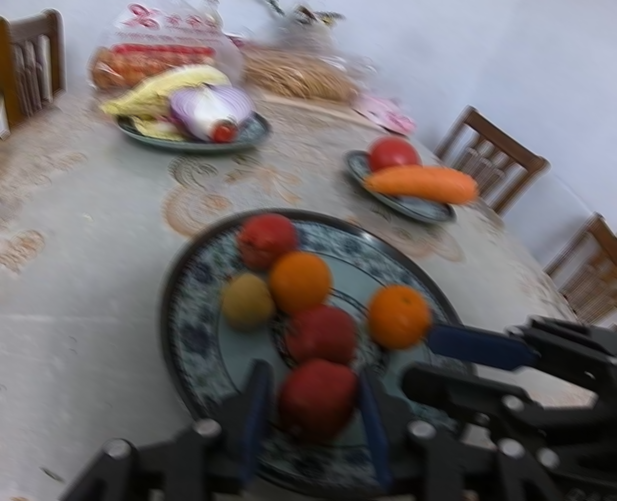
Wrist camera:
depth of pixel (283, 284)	14 cm.
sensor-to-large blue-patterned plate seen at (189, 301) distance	13 cm.
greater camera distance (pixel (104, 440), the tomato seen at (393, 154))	The tomato seen at (393, 154).
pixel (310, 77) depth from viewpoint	55 cm.
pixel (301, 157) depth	34 cm.
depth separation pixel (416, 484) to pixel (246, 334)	8 cm.
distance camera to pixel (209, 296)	14 cm.
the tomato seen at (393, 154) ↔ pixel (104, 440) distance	35 cm.
